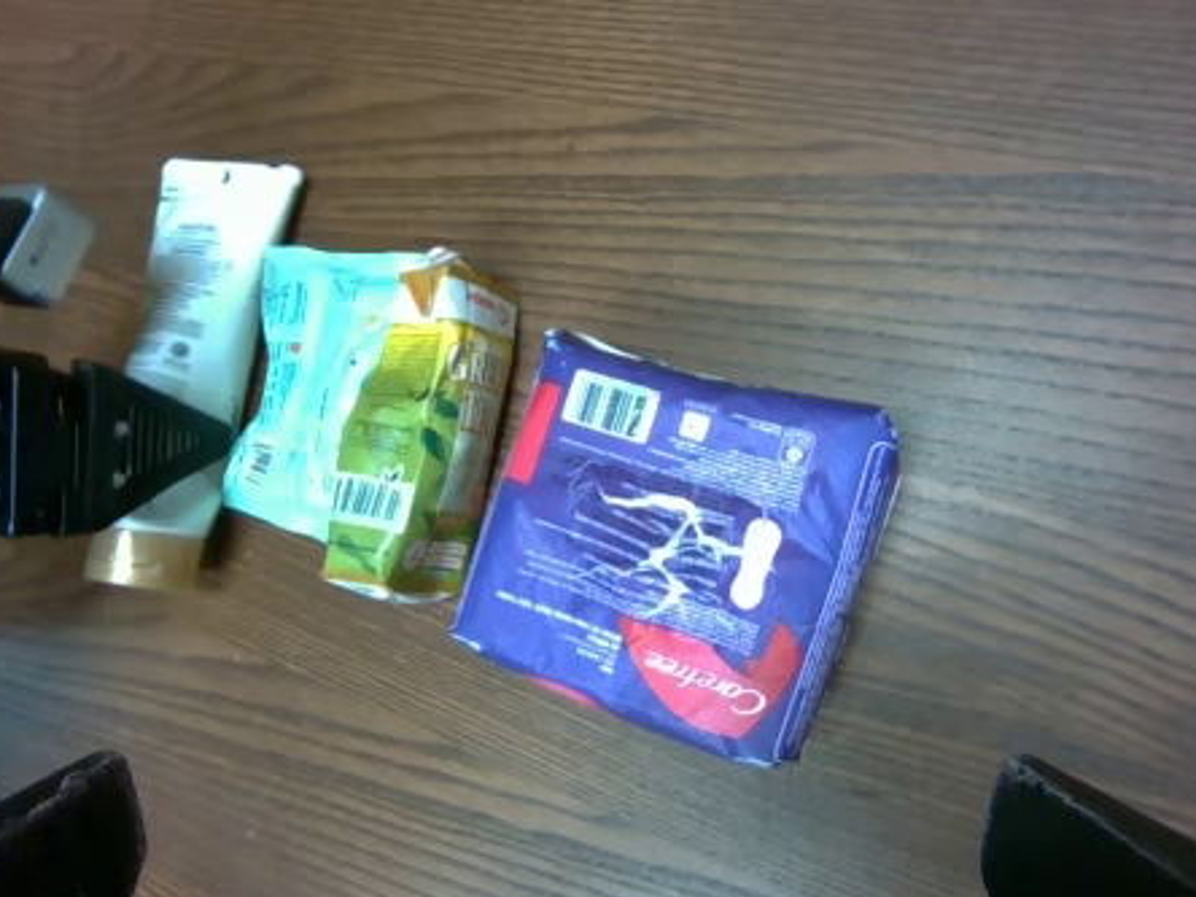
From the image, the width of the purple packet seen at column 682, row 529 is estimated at 12.5 centimetres.
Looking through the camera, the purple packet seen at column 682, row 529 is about 28.8 centimetres away.
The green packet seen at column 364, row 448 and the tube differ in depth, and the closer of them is the green packet.
